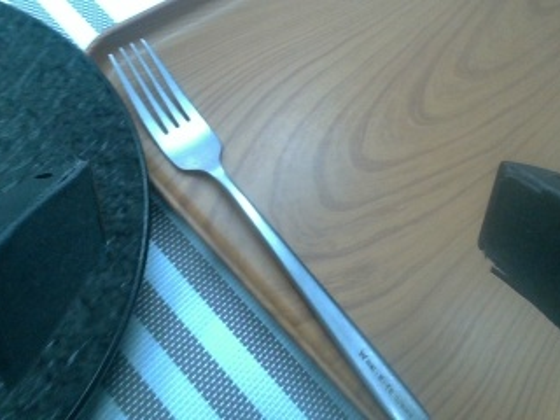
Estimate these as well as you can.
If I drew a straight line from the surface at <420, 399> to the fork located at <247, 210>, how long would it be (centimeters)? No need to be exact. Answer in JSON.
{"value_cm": 10}
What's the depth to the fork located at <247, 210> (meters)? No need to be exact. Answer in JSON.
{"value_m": 0.15}
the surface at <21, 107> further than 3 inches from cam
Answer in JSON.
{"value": true}
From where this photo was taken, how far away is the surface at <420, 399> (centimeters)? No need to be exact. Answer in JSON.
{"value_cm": 15}
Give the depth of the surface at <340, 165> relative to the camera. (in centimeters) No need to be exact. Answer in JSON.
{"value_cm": 18}
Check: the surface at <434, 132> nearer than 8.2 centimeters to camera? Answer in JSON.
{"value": false}
